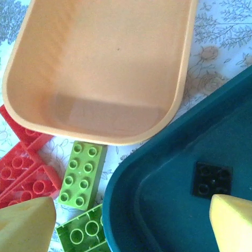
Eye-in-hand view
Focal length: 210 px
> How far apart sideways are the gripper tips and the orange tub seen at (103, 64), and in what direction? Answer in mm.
My estimate is 33 millimeters to the left.
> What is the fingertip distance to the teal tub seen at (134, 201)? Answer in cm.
roughly 11.1 centimeters
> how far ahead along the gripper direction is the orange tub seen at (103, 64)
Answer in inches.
7.4 inches in the pointing direction.
